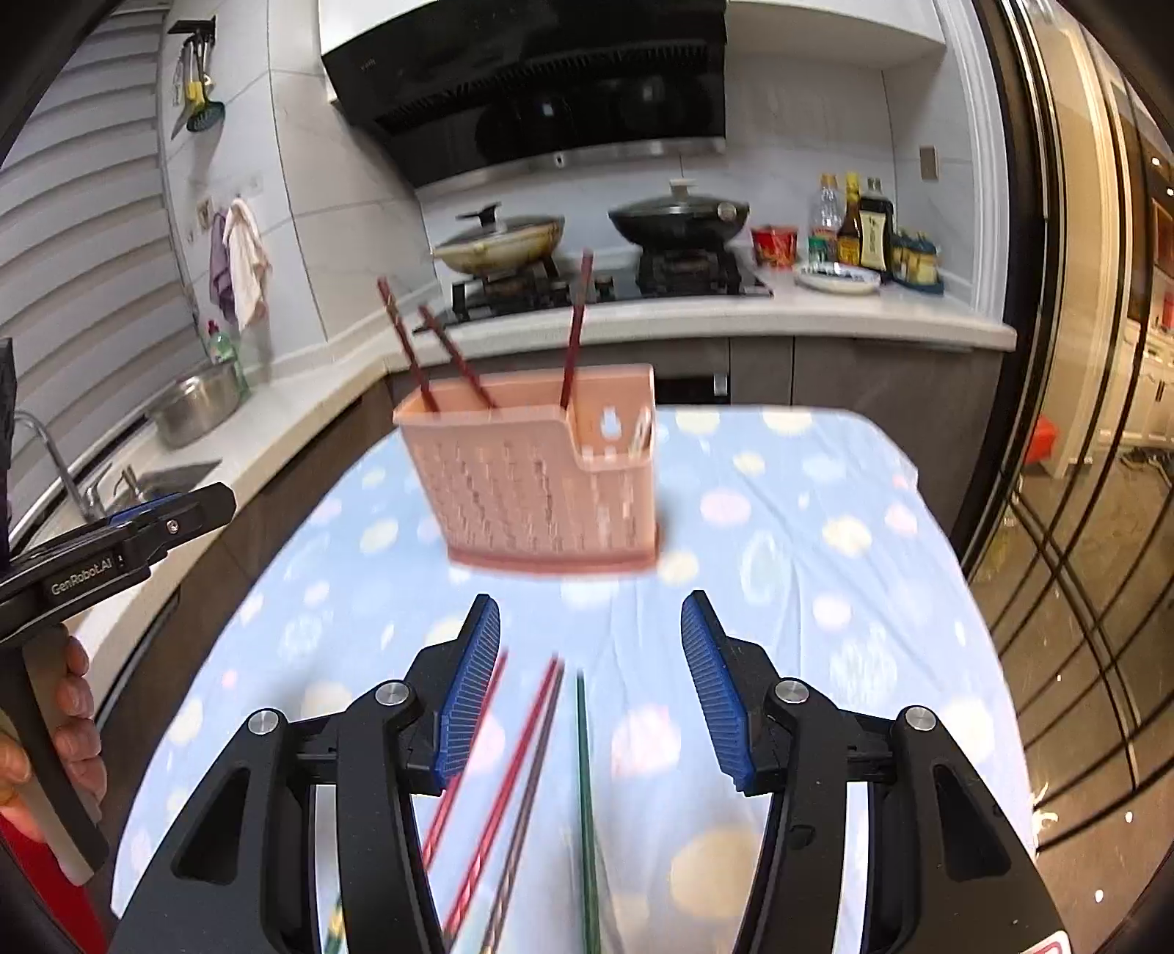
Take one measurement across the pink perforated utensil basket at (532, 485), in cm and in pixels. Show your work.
Actual size ≈ 15.9 cm
Edge pixels: (522, 372), (531, 572)
Size in pixels = sqrt((531 - 522)^2 + (572 - 372)^2) = 200 px
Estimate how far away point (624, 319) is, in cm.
73.5
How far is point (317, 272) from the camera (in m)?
0.772
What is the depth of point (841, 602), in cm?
29.5
